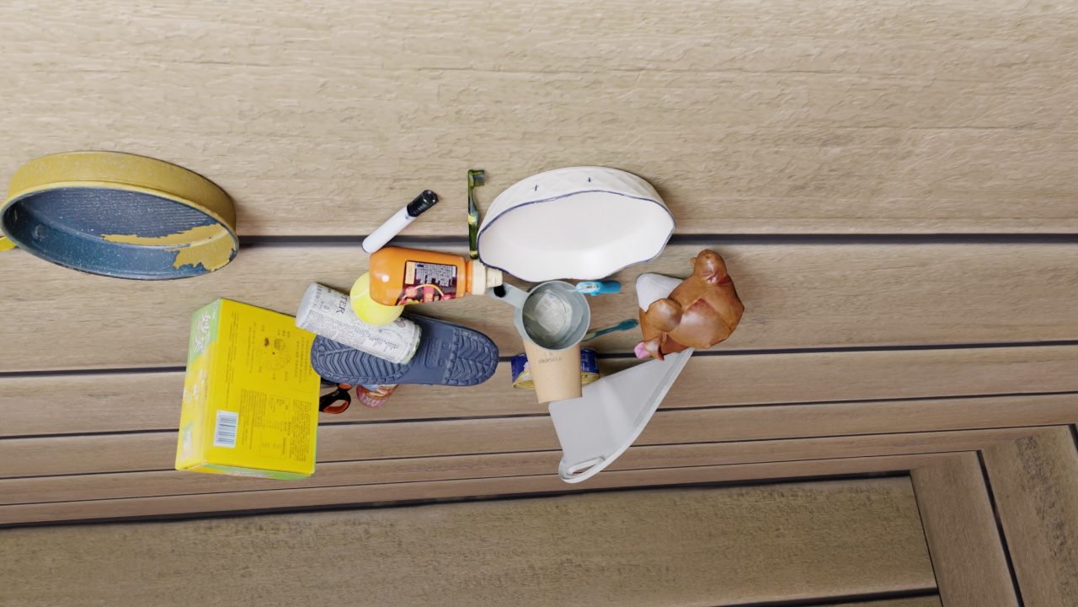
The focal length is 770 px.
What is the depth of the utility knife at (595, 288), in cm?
90.3
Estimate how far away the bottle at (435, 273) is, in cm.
86.8
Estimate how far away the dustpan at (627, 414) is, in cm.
129.6
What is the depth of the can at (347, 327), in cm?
96.1
